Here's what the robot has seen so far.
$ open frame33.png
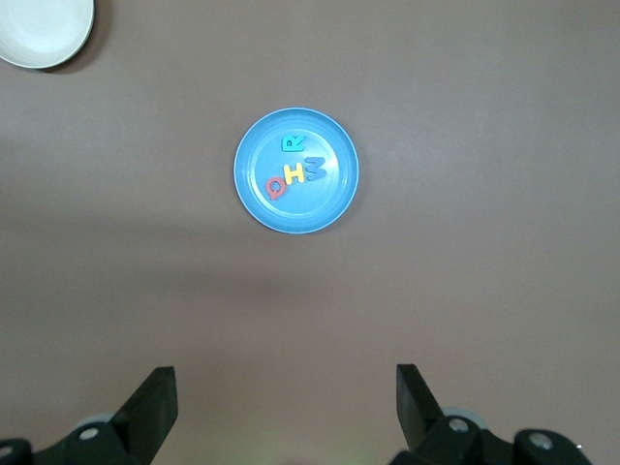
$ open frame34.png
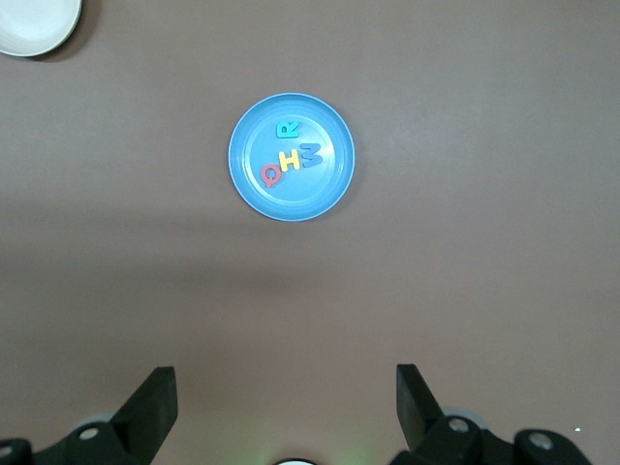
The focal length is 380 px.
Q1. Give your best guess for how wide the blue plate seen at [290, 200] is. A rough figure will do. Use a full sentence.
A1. The blue plate seen at [290, 200] is approximately 20 cm in width.

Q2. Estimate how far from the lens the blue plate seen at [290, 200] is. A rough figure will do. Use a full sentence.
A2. The depth at the blue plate seen at [290, 200] is 61 cm.

